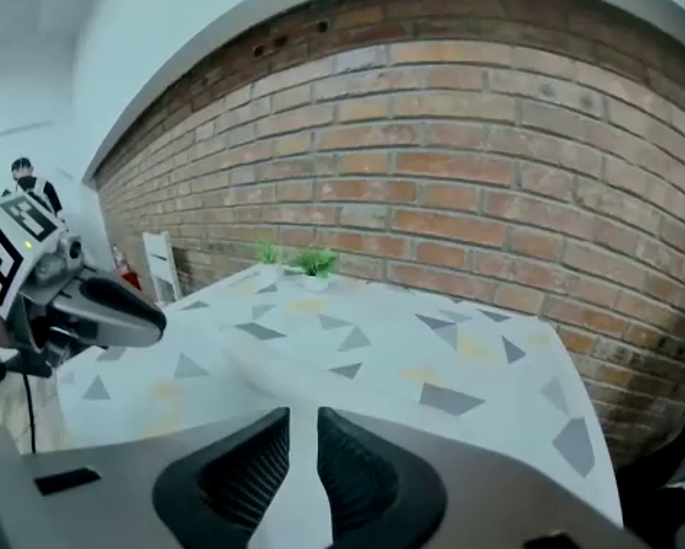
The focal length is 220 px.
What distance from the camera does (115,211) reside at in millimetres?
1182

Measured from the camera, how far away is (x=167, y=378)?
221mm

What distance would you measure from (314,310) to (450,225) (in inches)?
12.67

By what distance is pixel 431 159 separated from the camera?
0.41 meters

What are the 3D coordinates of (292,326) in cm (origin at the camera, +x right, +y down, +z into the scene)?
(-8.5, 8.8, 36.2)

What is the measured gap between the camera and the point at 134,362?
0.23 m

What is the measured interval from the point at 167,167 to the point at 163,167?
4.5cm

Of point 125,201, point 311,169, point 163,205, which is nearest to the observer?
point 311,169

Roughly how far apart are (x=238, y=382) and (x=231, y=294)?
28.6cm

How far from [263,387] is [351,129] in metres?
0.51

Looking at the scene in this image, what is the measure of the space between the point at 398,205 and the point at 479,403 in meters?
0.39

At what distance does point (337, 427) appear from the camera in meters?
0.09

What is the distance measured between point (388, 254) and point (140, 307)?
0.47 meters

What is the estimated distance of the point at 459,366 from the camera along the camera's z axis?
0.28 m

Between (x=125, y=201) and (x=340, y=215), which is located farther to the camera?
(x=125, y=201)

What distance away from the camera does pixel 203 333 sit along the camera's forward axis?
0.33 m

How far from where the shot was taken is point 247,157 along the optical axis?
1.871ft

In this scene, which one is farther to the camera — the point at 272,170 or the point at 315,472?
the point at 272,170

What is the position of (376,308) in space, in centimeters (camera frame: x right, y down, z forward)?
(6.8, 6.6, 43.1)

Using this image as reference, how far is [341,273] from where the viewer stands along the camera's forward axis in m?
0.58

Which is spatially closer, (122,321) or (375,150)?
(122,321)

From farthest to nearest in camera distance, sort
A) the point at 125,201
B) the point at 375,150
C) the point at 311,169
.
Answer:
the point at 125,201 → the point at 311,169 → the point at 375,150

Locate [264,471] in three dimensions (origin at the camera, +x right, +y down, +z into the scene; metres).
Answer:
(-0.029, 0.079, 0.064)
